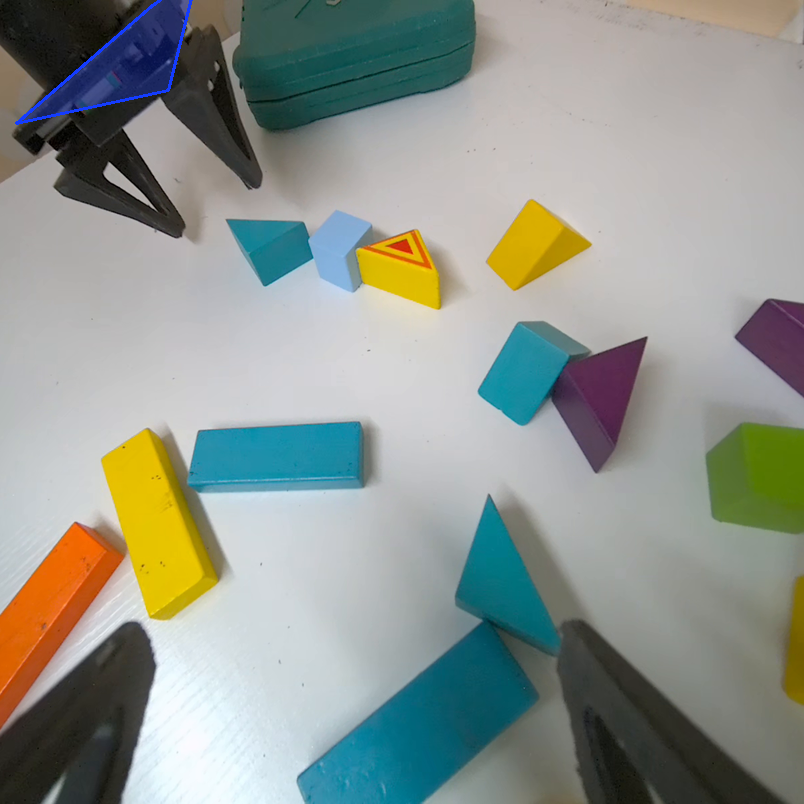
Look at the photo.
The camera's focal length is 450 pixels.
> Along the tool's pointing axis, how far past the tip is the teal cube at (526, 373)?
Estimated 0.142 m.
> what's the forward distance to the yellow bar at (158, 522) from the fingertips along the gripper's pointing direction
0.113 m more.
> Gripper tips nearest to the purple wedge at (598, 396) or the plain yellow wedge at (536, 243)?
closer: the purple wedge
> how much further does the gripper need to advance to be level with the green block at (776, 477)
Something like 0.078 m.
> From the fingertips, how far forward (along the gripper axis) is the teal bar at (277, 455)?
Around 0.130 m to go.
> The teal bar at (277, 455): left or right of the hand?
The teal bar at (277, 455)? left.
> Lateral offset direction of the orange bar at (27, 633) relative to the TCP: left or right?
Confirmed: left.
